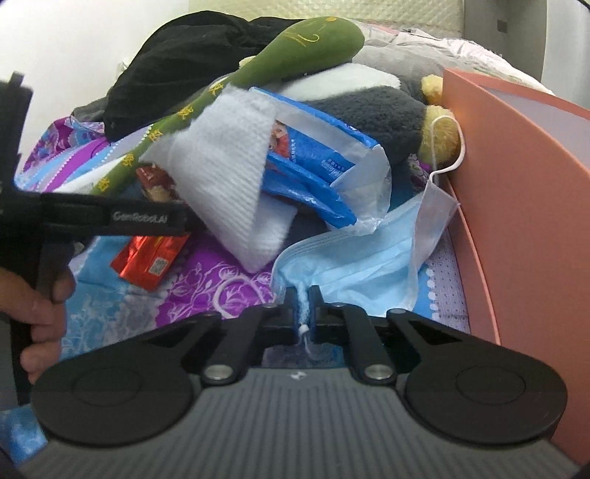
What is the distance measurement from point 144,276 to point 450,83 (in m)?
0.30

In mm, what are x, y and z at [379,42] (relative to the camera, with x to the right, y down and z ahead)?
(232, -538, 640)

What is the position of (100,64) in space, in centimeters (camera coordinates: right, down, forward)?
(-125.3, -102.9, 113.9)

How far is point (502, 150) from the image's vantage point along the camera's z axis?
114 millimetres

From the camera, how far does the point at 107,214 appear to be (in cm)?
11.0

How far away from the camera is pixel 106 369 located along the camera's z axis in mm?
48

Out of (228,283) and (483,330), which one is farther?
(228,283)

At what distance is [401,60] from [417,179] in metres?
0.32

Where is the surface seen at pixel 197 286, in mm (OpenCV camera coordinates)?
(-72, 41, 181)

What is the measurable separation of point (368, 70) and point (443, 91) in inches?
3.07

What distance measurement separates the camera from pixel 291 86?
0.809 feet

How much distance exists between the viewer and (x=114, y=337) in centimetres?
15.2

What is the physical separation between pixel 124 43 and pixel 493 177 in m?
2.09

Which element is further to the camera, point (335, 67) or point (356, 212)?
point (335, 67)

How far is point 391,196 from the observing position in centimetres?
24.1

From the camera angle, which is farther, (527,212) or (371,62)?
(371,62)

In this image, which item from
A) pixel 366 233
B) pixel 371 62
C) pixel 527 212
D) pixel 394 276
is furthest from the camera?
pixel 371 62

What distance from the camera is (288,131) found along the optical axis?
0.670 feet

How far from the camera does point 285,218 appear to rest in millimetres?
195

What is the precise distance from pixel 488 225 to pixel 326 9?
178.9 cm

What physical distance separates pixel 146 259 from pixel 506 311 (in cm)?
22.3

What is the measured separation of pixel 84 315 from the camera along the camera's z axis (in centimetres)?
16.5

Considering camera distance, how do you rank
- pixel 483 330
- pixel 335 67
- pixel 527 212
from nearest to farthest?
pixel 527 212
pixel 483 330
pixel 335 67
